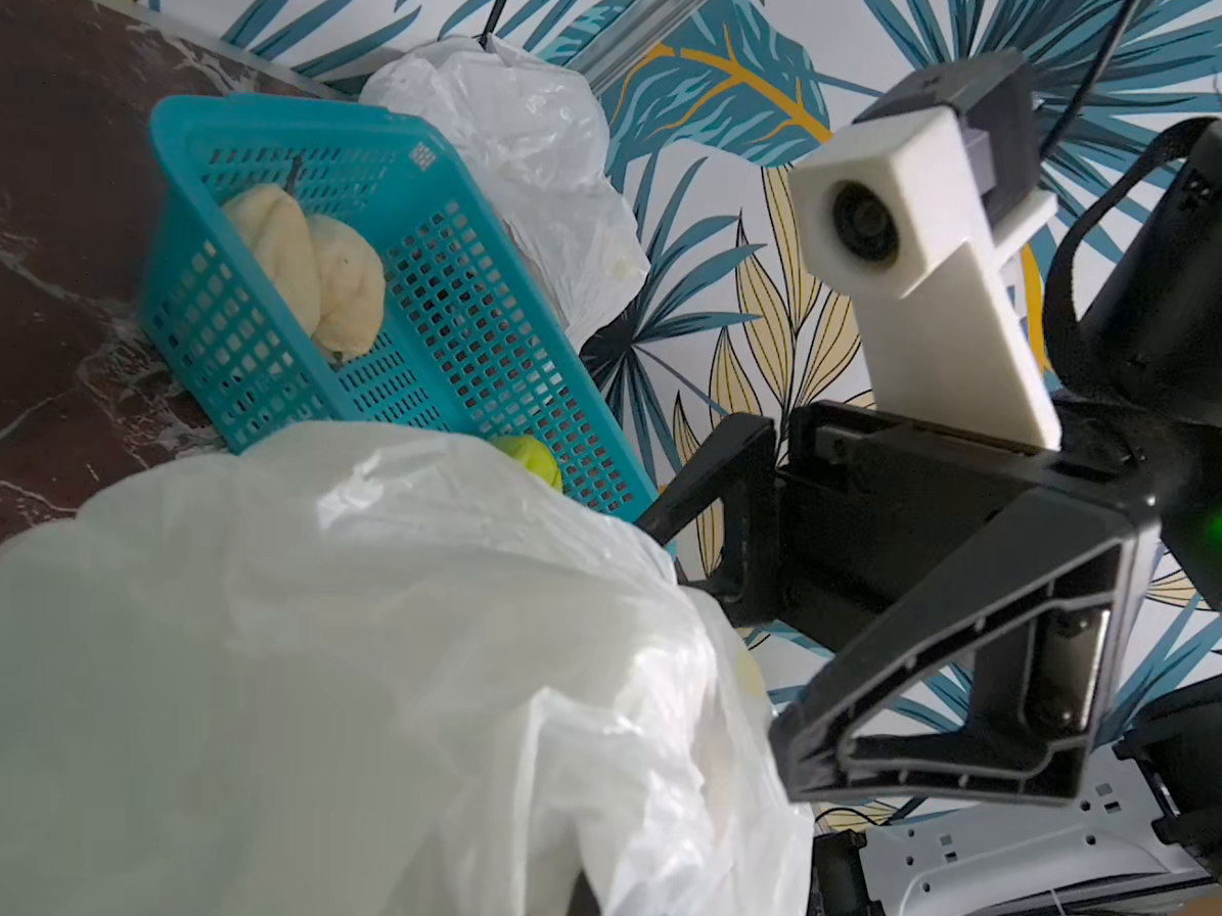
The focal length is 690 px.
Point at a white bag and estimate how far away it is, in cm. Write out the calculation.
Pixel: (515, 110)
Edges: (432, 43), (640, 283)
Size in the image = sqrt((640 - 432)**2 + (283 - 43)**2) = 318 px
Physical size ~ 28.7 cm
Depth = focal length * physical size / size in the image = 690 * 28.7 / 318 = 62.3 cm
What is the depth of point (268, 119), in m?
0.340
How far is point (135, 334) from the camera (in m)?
0.353
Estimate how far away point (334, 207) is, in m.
0.452
